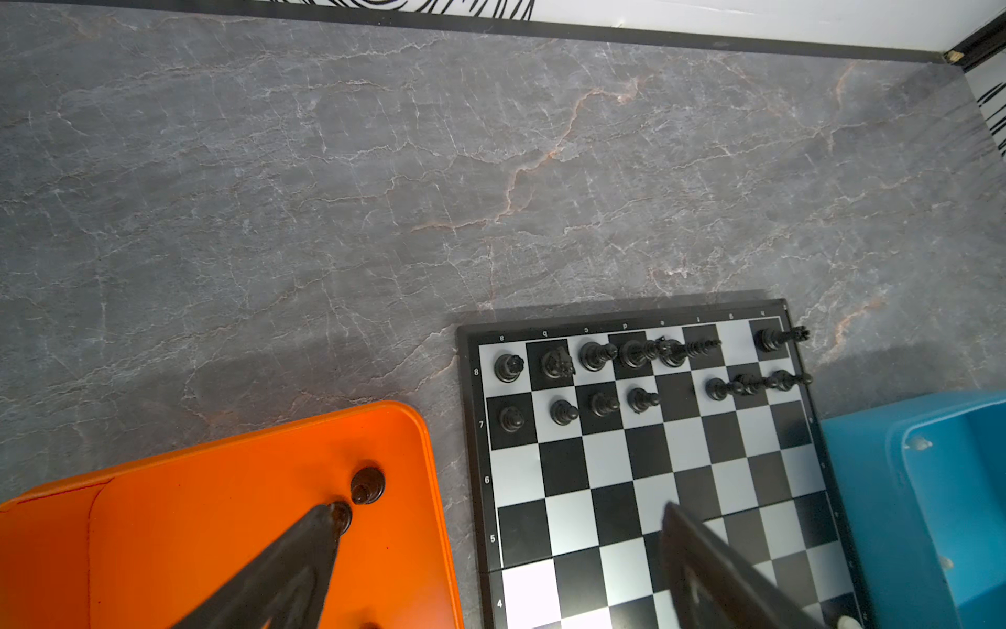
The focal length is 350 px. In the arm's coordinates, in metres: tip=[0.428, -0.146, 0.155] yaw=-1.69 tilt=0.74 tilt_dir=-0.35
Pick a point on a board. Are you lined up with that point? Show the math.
Board: at (574, 488)
Spot straight below the gripper: (451, 460)
Gap right in the picture ≈ 0.080 m
Gap up in the picture ≈ -0.017 m
Picture right, in the arm's axes = (cos(yaw), sin(yaw)) = (cos(-1.69), sin(-1.69)) = (-0.119, -0.993)
Picture up, in the arm's axes = (-sin(yaw), cos(yaw)) = (0.993, -0.119)
Move = gap right · picture right + gap up · picture up = 0.080 · (-0.119, -0.993) + (-0.017) · (0.993, -0.119) = (-0.026, -0.077) m
Target = tip + move = (0.428, -0.146) + (-0.026, -0.077) = (0.402, -0.223) m
Distance to move = √((-0.026)² + (-0.077)²) = 0.081 m
Lined up (within 0.02 m)? 0.081 ≥ 0.02, so no
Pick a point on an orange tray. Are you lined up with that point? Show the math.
Orange tray: at (123, 542)
Spot straight below the gripper: (451, 460)
Gap right in the picture ≈ -0.176 m
Gap up in the picture ≈ -0.034 m
Picture right, in the arm's axes = (cos(yaw), sin(yaw)) = (cos(-1.69), sin(-1.69)) = (-0.119, -0.993)
Picture up, in the arm's axes = (-sin(yaw), cos(yaw)) = (0.993, -0.119)
Move = gap right · picture right + gap up · picture up = -0.176 · (-0.119, -0.993) + (-0.034) · (0.993, -0.119) = (-0.013, 0.179) m
Target = tip + move = (0.428, -0.146) + (-0.013, 0.179) = (0.415, 0.033) m
Distance to move = √((-0.013)² + 0.179²) = 0.179 m
Lined up (within 0.02 m)? 0.179 ≥ 0.02, so no
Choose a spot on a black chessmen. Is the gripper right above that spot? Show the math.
Black chessmen: at (595, 355)
Spot straight below the gripper: (451, 460)
Gap right in the picture ≈ 0.096 m
Gap up in the picture ≈ 0.064 m
Picture right, in the arm's axes = (cos(yaw), sin(yaw)) = (cos(-1.69), sin(-1.69)) = (-0.119, -0.993)
Picture up, in the arm's axes = (-sin(yaw), cos(yaw)) = (0.993, -0.119)
Move = gap right · picture right + gap up · picture up = 0.096 · (-0.119, -0.993) + 0.064 · (0.993, -0.119) = (0.052, -0.103) m
Target = tip + move = (0.428, -0.146) + (0.052, -0.103) = (0.480, -0.249) m
Distance to move = √(0.052² + (-0.103)²) = 0.115 m
Lined up (within 0.02 m)? 0.115 ≥ 0.02, so no
